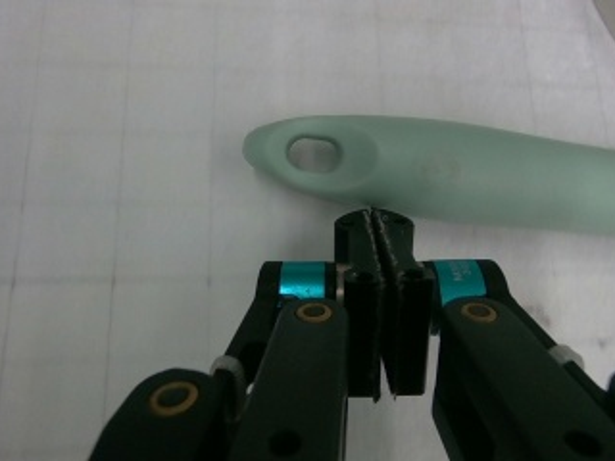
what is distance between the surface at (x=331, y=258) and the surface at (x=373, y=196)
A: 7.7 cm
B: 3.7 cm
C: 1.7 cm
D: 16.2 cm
C

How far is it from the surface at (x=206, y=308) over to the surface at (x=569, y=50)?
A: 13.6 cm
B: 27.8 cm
A

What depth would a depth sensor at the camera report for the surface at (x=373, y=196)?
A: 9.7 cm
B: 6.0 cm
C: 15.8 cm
A

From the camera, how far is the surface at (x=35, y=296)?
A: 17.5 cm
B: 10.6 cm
B

